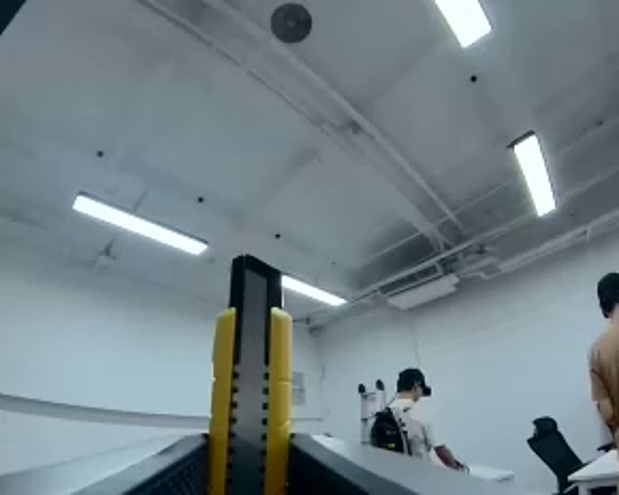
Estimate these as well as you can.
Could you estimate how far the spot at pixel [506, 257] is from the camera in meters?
3.43
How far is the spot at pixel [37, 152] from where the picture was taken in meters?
2.04
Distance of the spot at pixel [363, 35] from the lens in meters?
2.01
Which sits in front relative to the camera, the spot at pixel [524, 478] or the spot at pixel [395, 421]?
spot at pixel [395, 421]
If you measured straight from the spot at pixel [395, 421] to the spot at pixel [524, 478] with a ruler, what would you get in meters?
2.33
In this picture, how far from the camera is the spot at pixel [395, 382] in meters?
4.01
